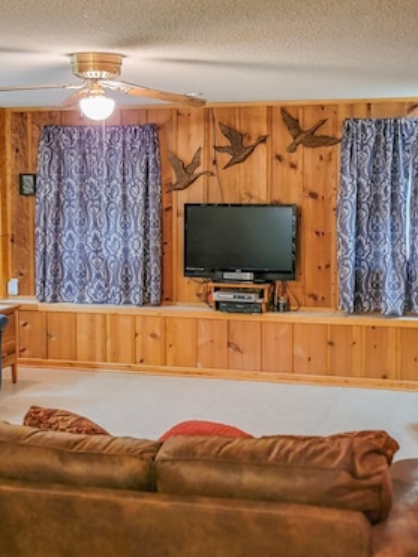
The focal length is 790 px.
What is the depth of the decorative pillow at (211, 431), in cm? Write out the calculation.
Endpoints: (159, 440), (252, 436)
True size ≈ 31.4 cm
Size in the image = √((252 − 159)² + (440 − 436)²) = 93 px
Depth = focal length × true size / size in the image = 790 × 31.4 / 93 = 266.7 cm
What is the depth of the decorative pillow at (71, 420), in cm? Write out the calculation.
Endpoints: (22, 420), (109, 433)
True size ≈ 28.4 cm
Size in the image = √((109 − 22)² + (433 − 420)²) = 88 px
Depth = focal length × true size / size in the image = 790 × 28.4 / 88 = 255.0 cm
